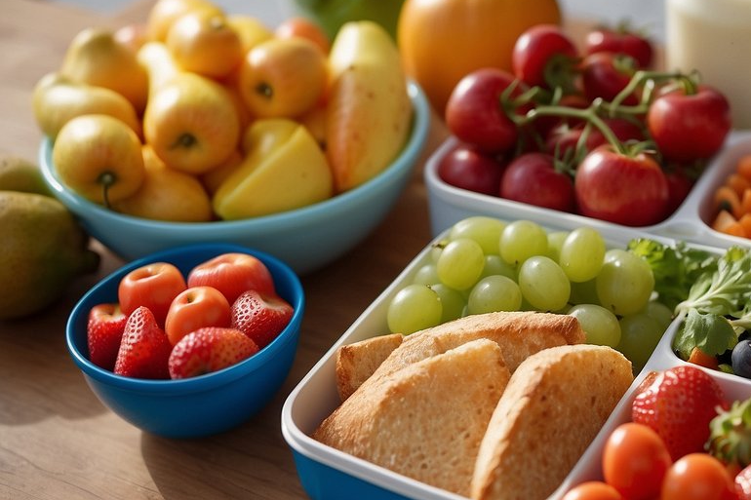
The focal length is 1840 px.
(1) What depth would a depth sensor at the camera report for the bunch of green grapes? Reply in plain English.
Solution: The estimated depth of the bunch of green grapes from the camera is 73.1 cm.
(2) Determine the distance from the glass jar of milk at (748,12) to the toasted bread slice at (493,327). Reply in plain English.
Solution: The distance of the glass jar of milk at (748,12) from the toasted bread slice at (493,327) is about 23.2 cm.
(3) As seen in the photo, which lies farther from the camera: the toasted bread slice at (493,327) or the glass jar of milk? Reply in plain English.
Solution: Of the toasted bread slice at (493,327) and the glass jar of milk, the one with the larger depth is the glass jar of milk.
